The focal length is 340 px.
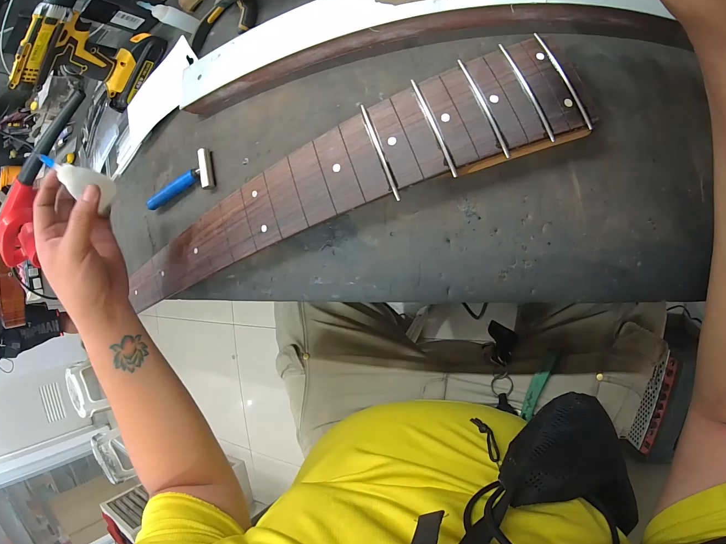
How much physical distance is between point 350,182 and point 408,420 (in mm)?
257

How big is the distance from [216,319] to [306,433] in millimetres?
1004

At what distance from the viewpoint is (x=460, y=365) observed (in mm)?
450

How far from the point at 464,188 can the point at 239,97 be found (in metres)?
0.219

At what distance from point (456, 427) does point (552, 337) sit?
0.561ft

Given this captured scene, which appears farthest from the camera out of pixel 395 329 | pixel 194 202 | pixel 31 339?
pixel 31 339

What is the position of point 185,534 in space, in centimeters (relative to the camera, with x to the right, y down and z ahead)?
(-14.2, 21.6, 18.5)

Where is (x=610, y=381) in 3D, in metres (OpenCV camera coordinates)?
(0.310, 0.127, 0.319)

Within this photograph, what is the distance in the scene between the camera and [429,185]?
8.45 inches

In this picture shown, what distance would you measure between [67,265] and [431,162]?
11.48 inches

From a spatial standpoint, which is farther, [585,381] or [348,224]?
[585,381]

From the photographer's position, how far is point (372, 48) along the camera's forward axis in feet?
0.719

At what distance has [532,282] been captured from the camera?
19.3cm

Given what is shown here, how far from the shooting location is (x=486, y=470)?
253 millimetres

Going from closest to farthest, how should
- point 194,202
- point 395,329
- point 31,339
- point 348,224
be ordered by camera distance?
point 348,224
point 194,202
point 395,329
point 31,339

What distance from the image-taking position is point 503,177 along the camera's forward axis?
7.70 inches

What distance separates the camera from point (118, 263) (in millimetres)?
267

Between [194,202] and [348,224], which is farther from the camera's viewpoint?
[194,202]

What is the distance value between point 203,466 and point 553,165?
42.4 centimetres

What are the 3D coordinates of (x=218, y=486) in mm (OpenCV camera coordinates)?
(-160, 242, 300)

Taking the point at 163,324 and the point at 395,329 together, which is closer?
the point at 395,329

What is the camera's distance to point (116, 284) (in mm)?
256

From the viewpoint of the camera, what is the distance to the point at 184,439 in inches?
11.30
